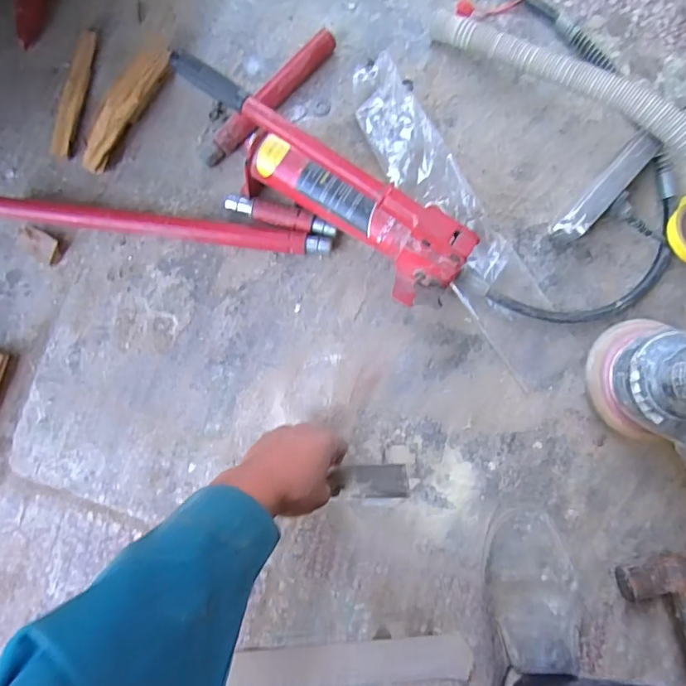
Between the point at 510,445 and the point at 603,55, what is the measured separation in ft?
1.80

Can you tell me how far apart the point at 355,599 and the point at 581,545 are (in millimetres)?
282

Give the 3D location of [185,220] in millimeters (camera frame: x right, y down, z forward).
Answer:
(-209, -162, 625)

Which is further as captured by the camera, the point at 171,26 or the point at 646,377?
the point at 171,26

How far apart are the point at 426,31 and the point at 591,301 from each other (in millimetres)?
439

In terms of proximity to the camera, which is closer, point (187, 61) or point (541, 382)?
point (187, 61)

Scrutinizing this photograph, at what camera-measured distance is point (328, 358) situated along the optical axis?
2.005 ft

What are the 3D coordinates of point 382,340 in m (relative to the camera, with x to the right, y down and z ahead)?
(0.051, -0.003, 0.612)

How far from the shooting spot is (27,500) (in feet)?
1.99

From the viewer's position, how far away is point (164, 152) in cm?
65.4

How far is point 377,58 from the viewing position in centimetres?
64.3

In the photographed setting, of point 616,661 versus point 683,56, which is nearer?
point 616,661

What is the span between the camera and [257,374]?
2.011 ft

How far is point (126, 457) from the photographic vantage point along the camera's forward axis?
23.87 inches

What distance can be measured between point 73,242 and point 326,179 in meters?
0.37

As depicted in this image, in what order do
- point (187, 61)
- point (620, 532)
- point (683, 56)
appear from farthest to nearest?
point (683, 56) > point (620, 532) > point (187, 61)

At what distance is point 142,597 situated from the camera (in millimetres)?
291

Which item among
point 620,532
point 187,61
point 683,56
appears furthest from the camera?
point 683,56

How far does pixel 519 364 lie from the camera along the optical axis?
59.9 cm

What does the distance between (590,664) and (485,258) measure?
0.50m

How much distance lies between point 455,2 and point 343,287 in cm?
43.2

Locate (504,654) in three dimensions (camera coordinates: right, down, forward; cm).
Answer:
(17.3, 33.2, 50.4)

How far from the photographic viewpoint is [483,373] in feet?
1.97
